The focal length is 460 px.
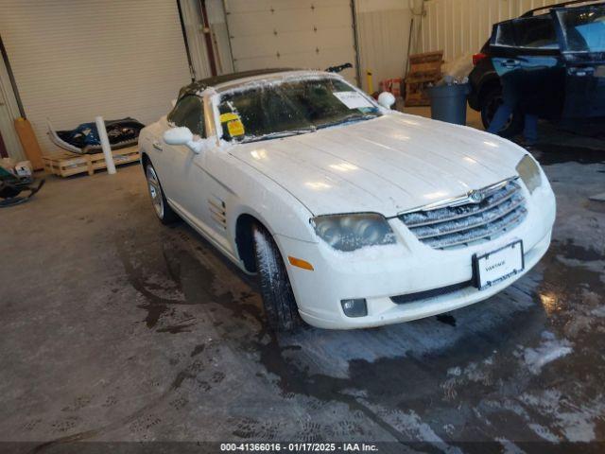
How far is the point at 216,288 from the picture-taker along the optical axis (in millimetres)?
3055

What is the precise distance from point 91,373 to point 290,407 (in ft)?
3.62

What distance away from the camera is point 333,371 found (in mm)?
2105

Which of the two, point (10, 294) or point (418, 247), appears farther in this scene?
point (10, 294)

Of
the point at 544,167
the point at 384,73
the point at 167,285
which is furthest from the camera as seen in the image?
the point at 384,73

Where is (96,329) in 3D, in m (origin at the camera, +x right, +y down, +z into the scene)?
(-1.23, 0.62, 2.75)

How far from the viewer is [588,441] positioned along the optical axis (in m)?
1.59

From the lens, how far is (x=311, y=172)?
7.35ft

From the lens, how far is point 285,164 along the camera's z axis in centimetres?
237

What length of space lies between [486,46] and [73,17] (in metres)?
7.55

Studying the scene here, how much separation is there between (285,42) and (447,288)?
9.92 m

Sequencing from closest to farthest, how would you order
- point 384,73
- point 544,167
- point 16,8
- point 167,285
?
point 167,285, point 544,167, point 16,8, point 384,73

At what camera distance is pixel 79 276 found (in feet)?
11.8

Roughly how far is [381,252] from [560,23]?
4.25 metres

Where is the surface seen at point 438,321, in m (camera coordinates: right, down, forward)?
(0.70, 0.49, 2.38)

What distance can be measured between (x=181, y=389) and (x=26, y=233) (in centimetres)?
375

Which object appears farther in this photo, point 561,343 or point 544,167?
point 544,167

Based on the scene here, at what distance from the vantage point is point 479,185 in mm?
2070

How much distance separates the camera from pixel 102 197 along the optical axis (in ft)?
20.0

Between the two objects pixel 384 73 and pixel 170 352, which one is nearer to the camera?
pixel 170 352

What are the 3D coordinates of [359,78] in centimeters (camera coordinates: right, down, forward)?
(147, -383, 1180)

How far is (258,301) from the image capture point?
2.81 meters

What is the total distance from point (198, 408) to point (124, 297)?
1.43m
